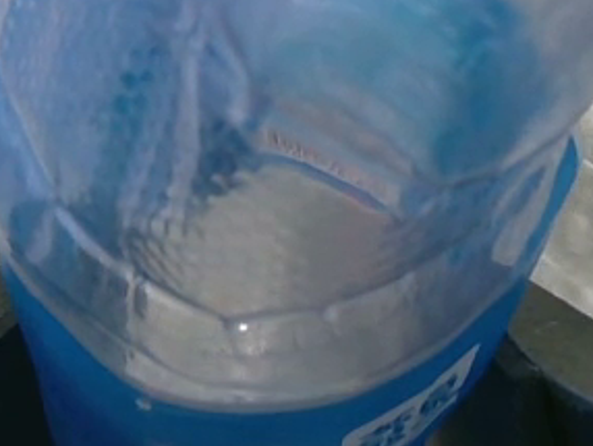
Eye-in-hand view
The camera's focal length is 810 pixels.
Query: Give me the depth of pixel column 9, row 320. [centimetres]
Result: I'd say 9.4 cm.
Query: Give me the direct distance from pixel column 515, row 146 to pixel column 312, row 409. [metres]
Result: I'd say 0.174 m.
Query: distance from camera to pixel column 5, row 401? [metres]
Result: It's about 0.091 m away.
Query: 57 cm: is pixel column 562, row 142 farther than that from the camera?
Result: No
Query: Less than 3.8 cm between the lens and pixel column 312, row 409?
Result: No
